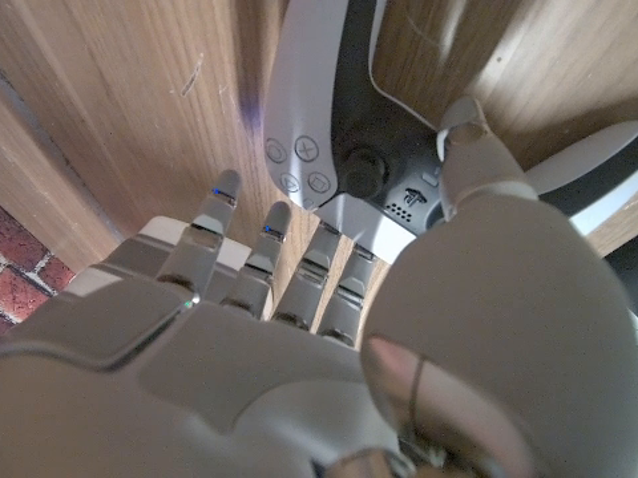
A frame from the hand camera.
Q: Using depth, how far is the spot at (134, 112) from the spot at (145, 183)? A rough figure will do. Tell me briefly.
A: Just about 84 millimeters.
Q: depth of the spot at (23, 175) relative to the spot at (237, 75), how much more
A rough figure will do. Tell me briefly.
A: 217 millimeters farther.
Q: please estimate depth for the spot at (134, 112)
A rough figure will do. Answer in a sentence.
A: That's 232 millimeters.
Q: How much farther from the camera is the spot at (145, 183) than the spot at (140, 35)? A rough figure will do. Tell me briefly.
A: Close to 117 millimeters.
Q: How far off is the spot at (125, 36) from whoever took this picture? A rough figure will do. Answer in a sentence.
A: Its depth is about 186 millimeters.
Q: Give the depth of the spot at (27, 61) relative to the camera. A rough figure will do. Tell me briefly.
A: Roughly 235 millimeters.
